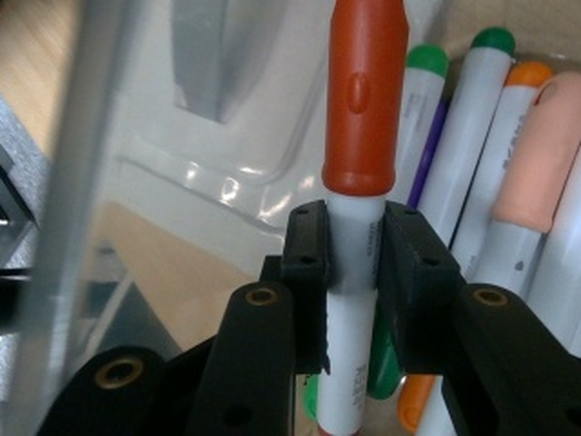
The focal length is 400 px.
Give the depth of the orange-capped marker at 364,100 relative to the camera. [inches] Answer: About 3.1in
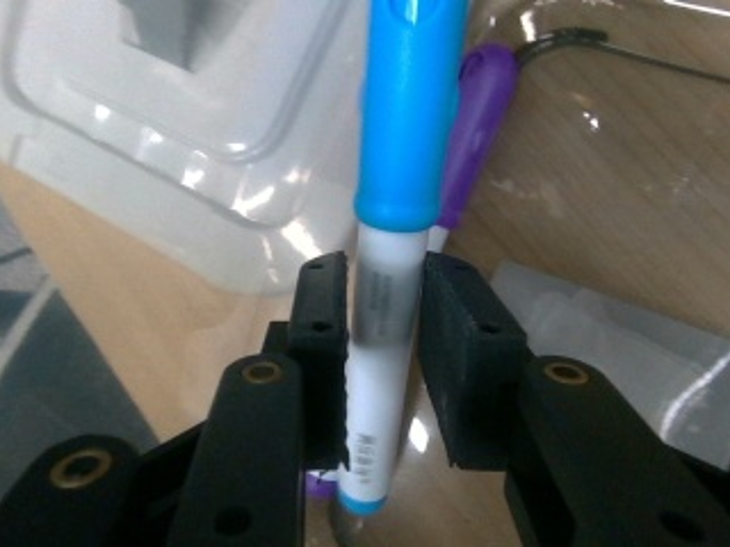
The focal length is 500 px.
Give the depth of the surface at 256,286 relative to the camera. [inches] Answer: About 6.2in
